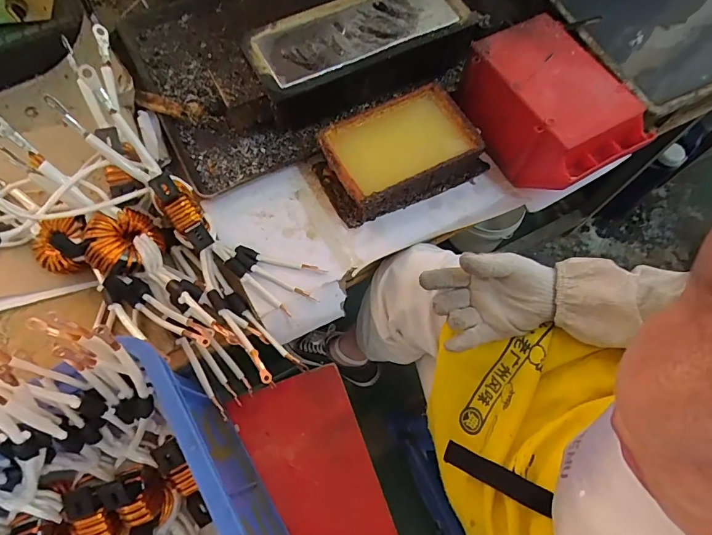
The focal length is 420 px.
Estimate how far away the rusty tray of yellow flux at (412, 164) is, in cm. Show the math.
Opposite edges: (326, 193), (477, 129)
Real size ≈ 23.5 cm
Apparent size = sqrt((477 - 326)^2 + (193 - 129)^2) = 164 px
Distance from the camera = focal length * real size / apparent size = 420 * 23.5 / 164 = 60.2 cm
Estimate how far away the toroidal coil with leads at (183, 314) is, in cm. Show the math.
Opposite edges: (94, 214), (250, 392)
Real size ≈ 29.2 cm
Apparent size = sqrt((250 - 94)^2 + (392 - 214)^2) = 237 px
Distance from the camera = focal length * real size / apparent size = 420 * 29.2 / 237 = 51.7 cm
